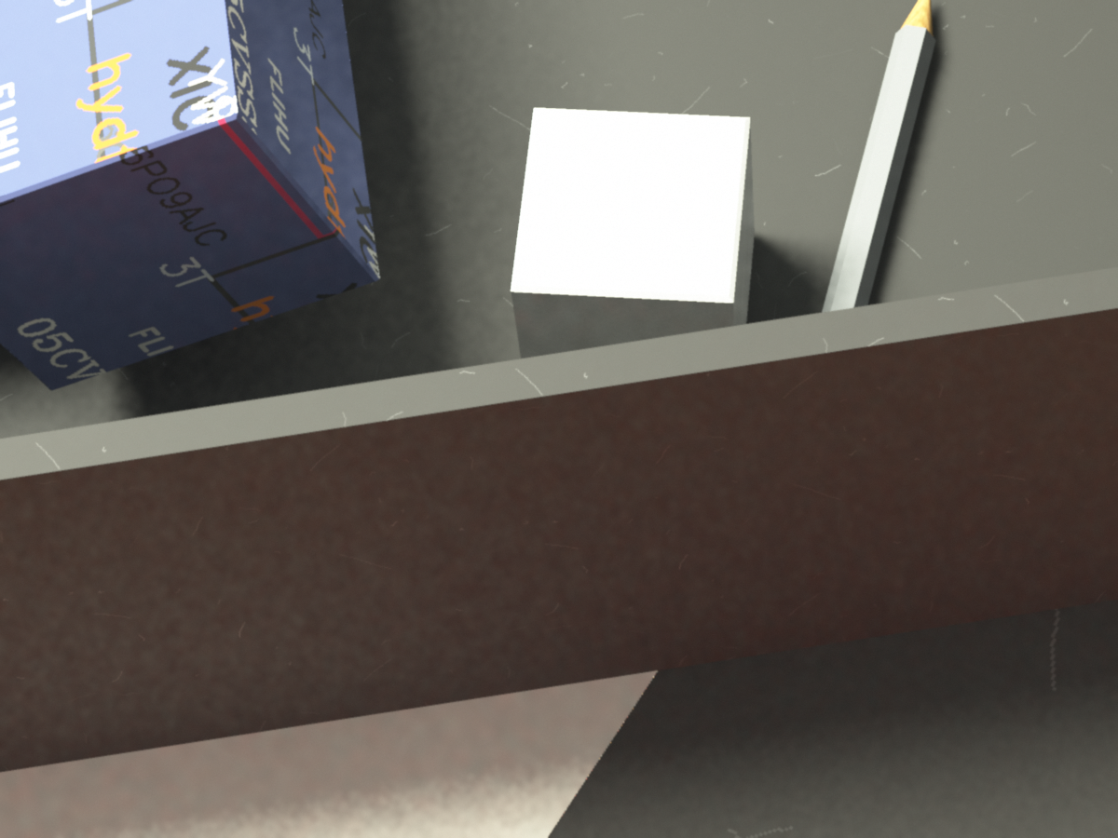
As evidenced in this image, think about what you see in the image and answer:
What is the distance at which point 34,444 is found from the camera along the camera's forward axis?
2.232ft

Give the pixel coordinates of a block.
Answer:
(632, 228)

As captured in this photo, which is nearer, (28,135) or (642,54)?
(28,135)

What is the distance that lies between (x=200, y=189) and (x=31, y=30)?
0.163ft

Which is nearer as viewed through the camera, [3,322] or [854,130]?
[3,322]

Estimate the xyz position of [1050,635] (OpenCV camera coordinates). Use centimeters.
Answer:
(10.4, 4.6, 78.0)

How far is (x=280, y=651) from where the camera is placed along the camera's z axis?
0.75 m

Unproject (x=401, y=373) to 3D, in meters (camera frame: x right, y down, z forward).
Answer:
(-0.035, -0.010, 0.820)

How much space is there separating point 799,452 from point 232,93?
131 millimetres

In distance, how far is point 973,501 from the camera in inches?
28.99

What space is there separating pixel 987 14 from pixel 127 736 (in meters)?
0.26

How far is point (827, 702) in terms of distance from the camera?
2.546 feet

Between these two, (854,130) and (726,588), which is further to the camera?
(854,130)

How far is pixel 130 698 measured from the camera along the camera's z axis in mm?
760

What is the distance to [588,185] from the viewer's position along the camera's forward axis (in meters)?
0.79

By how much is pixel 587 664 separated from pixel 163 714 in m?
0.09

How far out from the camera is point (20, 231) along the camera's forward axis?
74.0cm

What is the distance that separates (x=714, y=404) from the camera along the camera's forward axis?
0.69 meters
